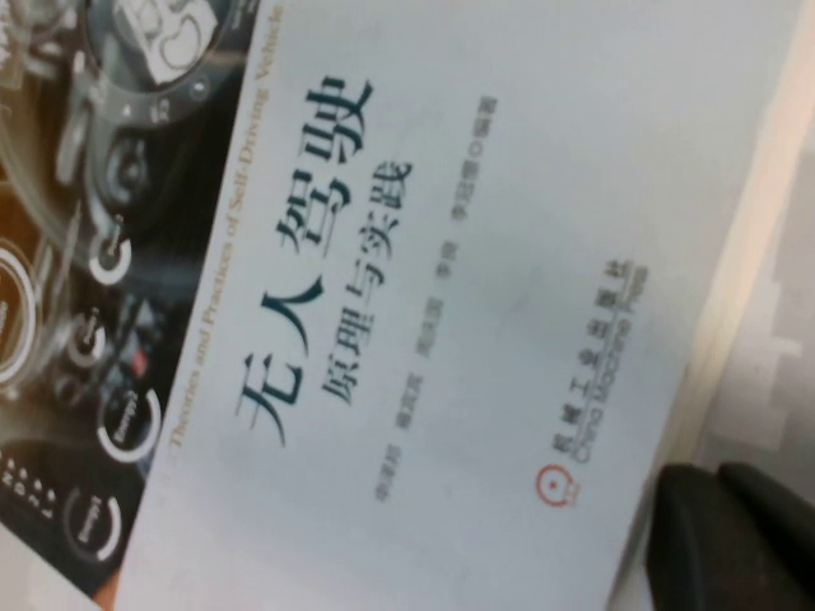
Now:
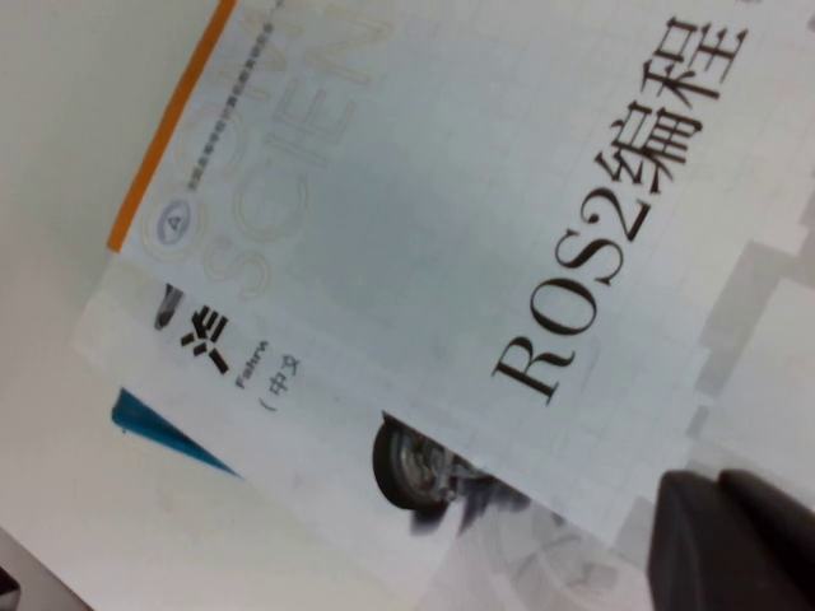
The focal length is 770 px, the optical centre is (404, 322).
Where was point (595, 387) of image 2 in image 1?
out of view
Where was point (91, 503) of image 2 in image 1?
out of view
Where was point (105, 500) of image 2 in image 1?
out of view
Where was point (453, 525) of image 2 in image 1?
out of view
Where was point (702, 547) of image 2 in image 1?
on the gripper
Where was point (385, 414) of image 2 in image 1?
out of view
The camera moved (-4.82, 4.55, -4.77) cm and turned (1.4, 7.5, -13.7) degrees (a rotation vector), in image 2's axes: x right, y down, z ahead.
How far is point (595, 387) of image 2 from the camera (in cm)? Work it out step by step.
In image 1: out of view, so can't triangulate
Depth by eye ≈ 18.7 cm
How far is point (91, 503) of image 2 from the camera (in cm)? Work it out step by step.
In image 1: out of view, so can't triangulate
Depth by eye ≈ 36.1 cm
